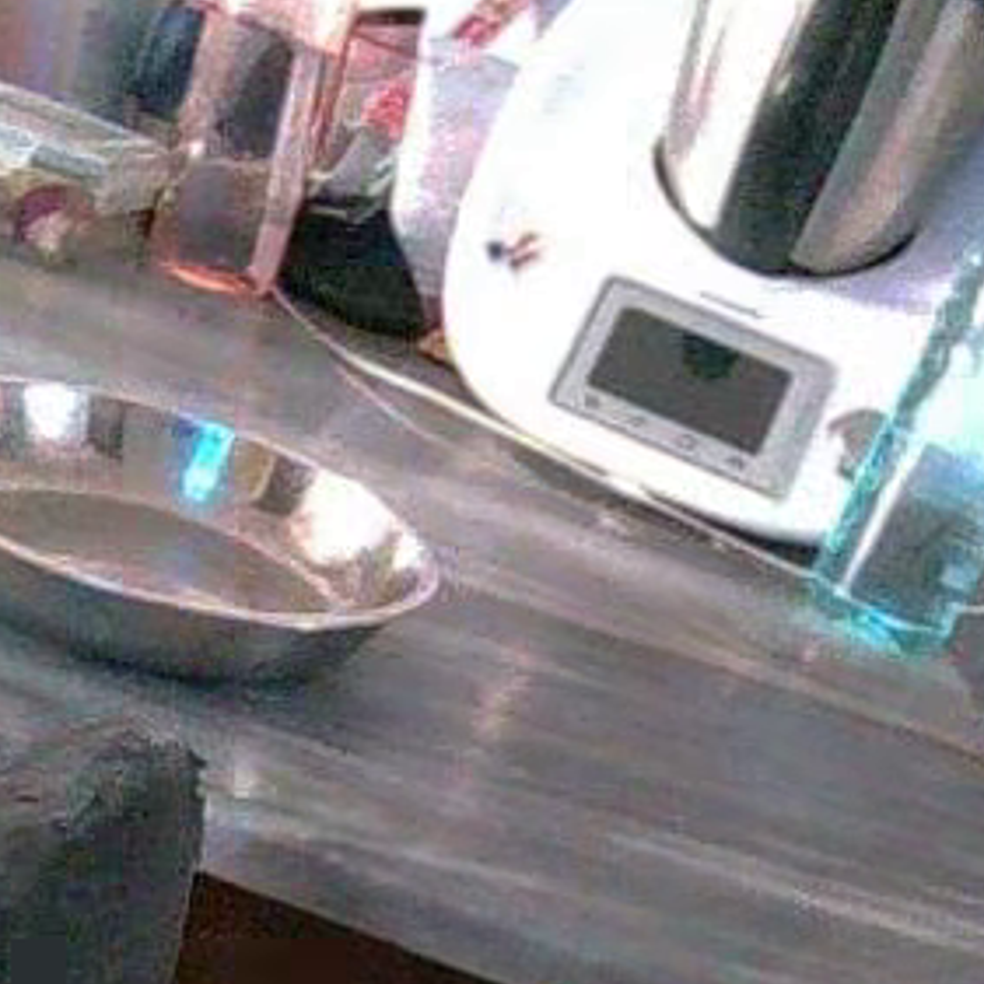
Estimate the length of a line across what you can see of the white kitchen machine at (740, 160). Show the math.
True span ≈ 21.9 cm
Edges: (530, 63), (909, 238)
Span in pixels = √((909 - 530)² + (238 - 63)²) = 417 px
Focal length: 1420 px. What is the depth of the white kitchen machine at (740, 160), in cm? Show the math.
Depth = focal length · true span / span in pixels = 1420 · 21.9 / 417 = 74.6 cm
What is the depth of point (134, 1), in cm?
88.1
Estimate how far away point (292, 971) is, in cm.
33.7
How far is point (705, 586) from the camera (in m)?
0.633
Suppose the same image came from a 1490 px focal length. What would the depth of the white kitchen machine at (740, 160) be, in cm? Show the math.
Depth = focal length · true span / span in pixels = 1490 · 21.9 / 417 = 78.3 cm
